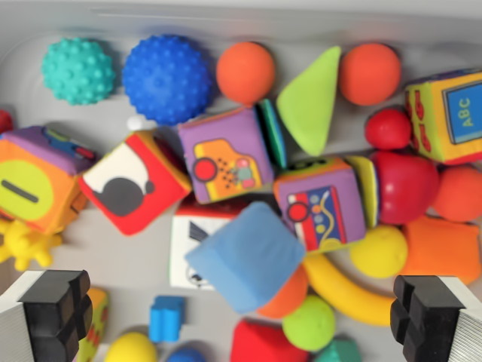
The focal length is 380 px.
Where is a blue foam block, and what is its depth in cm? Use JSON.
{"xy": [250, 258], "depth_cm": 34.4}
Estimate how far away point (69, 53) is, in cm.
37.7
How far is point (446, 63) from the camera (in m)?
0.416
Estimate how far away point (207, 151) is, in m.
0.361
